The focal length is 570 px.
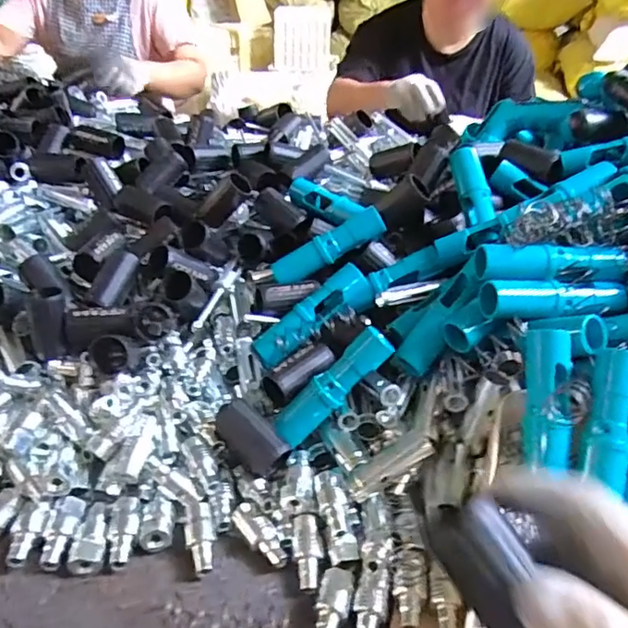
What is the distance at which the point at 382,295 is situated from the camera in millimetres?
528

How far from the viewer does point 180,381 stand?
497mm

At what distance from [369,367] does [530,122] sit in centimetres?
44.0

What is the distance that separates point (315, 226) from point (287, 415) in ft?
0.695

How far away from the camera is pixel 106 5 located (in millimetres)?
1518

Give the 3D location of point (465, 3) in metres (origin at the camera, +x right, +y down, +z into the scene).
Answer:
(0.346, -0.708, 1.293)

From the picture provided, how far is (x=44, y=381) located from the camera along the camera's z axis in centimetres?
51.3

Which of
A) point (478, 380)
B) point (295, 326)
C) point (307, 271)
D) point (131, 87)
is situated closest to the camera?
point (478, 380)

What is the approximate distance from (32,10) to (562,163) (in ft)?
5.122

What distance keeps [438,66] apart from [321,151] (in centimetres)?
88.4

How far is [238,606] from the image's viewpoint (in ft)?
1.228

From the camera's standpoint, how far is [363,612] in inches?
14.46

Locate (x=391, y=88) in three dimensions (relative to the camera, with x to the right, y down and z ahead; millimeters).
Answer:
(161, -473, 1188)

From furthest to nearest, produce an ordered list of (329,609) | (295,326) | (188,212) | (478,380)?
(188,212) → (295,326) → (478,380) → (329,609)

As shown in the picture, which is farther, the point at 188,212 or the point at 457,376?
the point at 188,212

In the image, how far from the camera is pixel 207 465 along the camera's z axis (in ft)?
1.463

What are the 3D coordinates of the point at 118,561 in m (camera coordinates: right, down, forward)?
(-0.135, 0.171, 0.392)

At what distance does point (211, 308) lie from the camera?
581 millimetres

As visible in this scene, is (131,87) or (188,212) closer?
(188,212)

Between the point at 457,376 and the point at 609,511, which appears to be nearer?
the point at 609,511

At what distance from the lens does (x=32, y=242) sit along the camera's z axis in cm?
66.0

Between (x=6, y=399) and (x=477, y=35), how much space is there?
1.335m

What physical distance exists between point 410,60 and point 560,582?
1.424 m
